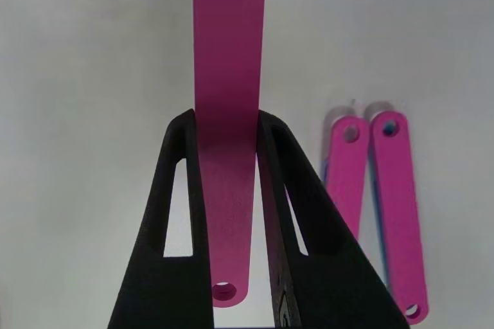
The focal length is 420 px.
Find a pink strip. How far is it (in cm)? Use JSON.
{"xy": [390, 126], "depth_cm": 21.9}
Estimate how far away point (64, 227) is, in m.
0.219
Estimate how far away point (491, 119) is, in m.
0.232
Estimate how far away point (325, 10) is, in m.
0.211
